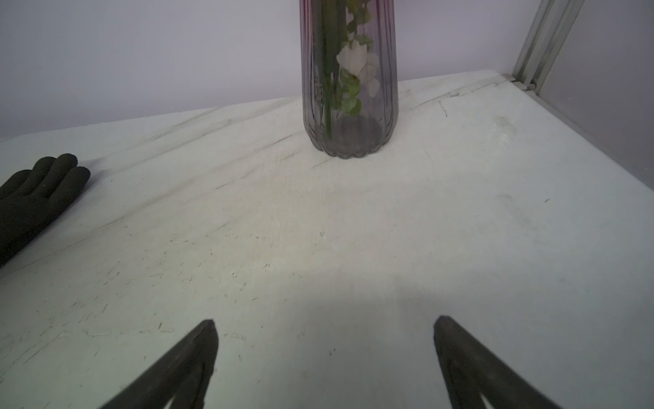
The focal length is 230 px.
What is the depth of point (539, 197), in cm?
18.7
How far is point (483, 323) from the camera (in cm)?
13.5
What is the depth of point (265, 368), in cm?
13.3
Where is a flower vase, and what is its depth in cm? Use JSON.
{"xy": [348, 29], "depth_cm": 17.4}
